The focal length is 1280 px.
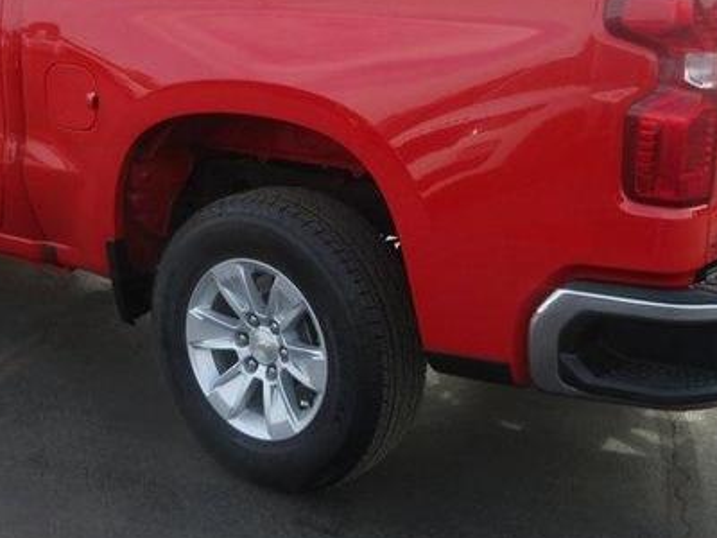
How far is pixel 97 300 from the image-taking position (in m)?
5.16

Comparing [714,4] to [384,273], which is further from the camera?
[384,273]

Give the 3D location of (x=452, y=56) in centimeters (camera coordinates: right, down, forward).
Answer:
(21, -48, 291)

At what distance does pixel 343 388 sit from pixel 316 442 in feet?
0.63

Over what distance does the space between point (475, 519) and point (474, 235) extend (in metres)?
0.88

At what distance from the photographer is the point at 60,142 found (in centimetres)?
376

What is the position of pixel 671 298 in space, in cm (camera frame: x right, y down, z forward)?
(66, 6, 282)

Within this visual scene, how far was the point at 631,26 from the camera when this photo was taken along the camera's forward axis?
8.81 ft

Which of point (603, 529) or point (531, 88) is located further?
point (603, 529)

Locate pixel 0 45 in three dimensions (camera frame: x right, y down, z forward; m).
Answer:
(-1.09, -0.68, 3.80)

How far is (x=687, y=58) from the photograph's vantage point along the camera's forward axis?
107 inches

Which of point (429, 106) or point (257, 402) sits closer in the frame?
point (429, 106)

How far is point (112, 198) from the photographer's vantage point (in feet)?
12.0

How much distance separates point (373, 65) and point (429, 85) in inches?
6.3

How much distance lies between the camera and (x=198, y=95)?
11.0 ft

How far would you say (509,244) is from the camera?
295cm

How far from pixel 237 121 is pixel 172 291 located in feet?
1.66

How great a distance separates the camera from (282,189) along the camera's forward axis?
3.43 metres

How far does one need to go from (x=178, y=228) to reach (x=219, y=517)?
95 centimetres

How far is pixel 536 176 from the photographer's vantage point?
9.36ft

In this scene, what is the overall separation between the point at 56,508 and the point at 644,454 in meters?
1.70
